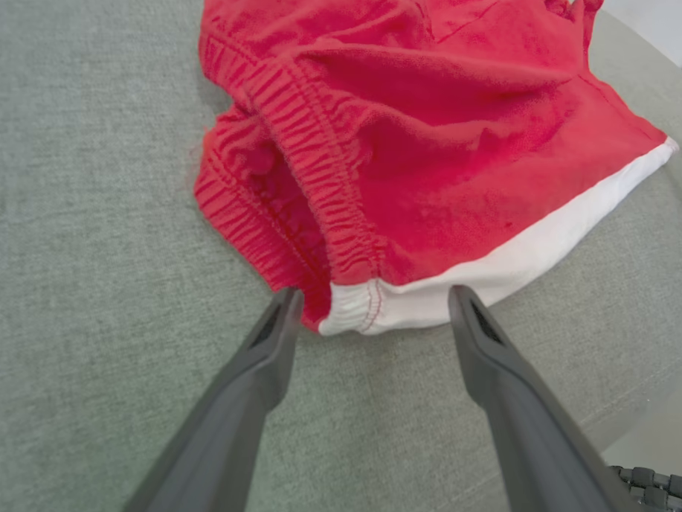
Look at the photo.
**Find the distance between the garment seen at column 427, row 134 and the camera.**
That's 12.7cm.

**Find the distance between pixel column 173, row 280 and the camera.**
That's 11.4cm.

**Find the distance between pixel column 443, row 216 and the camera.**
That's 13.6cm.

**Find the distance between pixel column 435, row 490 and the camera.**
That's 11.8cm.

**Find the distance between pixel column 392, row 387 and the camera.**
That's 12.7cm.

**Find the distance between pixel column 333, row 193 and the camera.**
That's 10.9cm.

